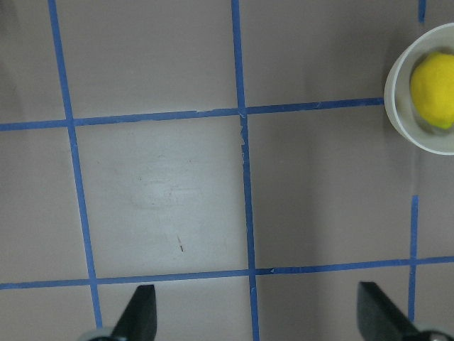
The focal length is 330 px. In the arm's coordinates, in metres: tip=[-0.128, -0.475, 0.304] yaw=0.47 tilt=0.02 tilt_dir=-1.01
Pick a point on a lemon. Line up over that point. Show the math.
Lemon: pixel (433, 95)
Where the gripper would land: (238, 182)
Offset right in the picture ≈ 0.235 m
Offset up in the picture ≈ 0.112 m
Picture right, in the arm's axes = (cos(yaw), sin(yaw)) = (cos(0.47), sin(0.47)) = (0.892, 0.453)
Picture up, in the arm's axes = (-sin(yaw), cos(yaw)) = (-0.453, 0.892)
Move = offset right × picture right + offset up × picture up = 0.235 × (0.892, 0.453) + 0.112 × (-0.453, 0.892) = (0.159, 0.206) m
Goal = tip + move = (-0.128, -0.475) + (0.159, 0.206) = (0.031, -0.269) m
Distance to move = √(0.159² + 0.206²) = 0.260 m
Lined up before moving (within 0.02 m)? 0.260 ≥ 0.02, so no
